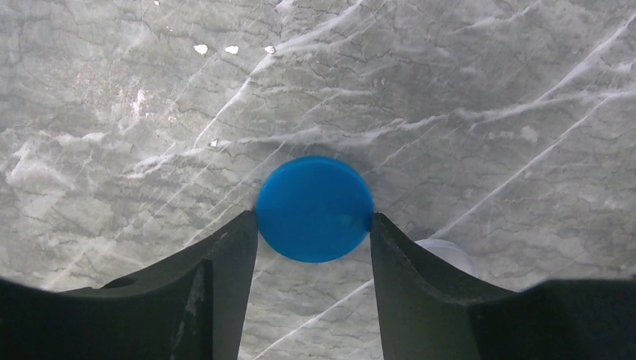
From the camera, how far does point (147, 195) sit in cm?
14.8

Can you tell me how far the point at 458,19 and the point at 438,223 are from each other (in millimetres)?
85

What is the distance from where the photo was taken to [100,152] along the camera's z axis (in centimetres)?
13.9

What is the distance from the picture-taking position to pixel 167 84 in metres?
0.128

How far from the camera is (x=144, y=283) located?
0.073m

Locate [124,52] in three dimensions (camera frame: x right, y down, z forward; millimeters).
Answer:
(-68, -45, 123)

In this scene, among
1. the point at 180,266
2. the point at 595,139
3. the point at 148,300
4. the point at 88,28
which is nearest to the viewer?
the point at 148,300

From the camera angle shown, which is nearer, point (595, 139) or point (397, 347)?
point (397, 347)

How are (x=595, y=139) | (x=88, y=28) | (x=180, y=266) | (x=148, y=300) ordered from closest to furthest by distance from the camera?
(x=148, y=300) → (x=180, y=266) → (x=88, y=28) → (x=595, y=139)

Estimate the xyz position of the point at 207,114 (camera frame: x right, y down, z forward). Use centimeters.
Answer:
(-4.2, -2.5, 13.3)

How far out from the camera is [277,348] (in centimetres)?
19.1

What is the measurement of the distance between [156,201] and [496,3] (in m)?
0.152

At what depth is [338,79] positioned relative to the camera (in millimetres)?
129

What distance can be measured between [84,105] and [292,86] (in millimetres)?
78

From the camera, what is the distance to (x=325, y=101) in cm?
13.2

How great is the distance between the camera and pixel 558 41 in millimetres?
125

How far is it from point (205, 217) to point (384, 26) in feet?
0.347

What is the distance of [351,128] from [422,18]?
0.047m

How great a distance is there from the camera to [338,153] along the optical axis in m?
0.142

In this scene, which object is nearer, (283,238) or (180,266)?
(180,266)

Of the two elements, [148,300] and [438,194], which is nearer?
[148,300]

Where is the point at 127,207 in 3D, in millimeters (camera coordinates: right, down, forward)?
(-82, 12, 150)

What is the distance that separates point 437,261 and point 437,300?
35 mm
